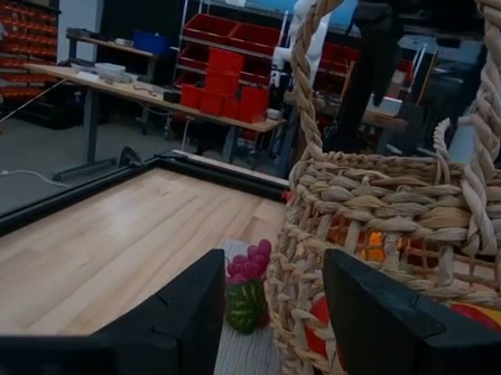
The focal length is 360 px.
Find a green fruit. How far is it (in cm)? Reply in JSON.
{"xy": [247, 306], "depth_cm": 36.2}
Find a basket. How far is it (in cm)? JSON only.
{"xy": [479, 233], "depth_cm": 16.5}
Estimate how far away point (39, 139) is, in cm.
359.3
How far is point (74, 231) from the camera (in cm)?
48.0
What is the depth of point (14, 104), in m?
3.93
